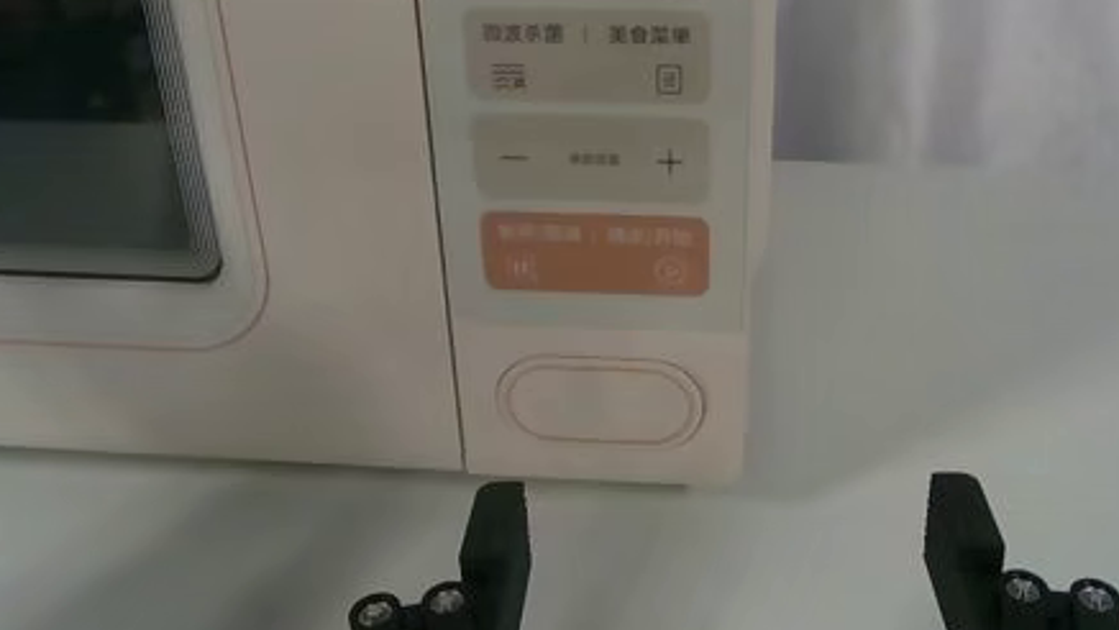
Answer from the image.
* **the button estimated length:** 6 centimeters
